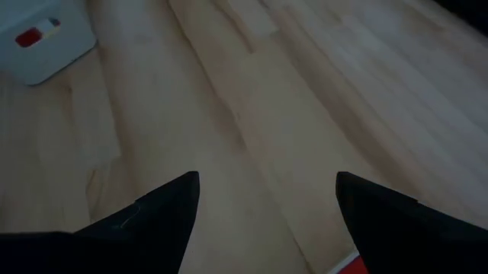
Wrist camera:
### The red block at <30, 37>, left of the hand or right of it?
The answer is left.

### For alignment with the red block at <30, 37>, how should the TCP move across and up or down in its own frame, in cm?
It's 28.9cm to the left and 6.5cm up in the gripper's frame.

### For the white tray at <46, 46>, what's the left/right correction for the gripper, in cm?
Close to 28.3cm to the left.

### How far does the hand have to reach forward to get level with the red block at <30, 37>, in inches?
Approximately 9.6in.

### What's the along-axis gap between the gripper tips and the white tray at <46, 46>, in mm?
Approx. 260mm.

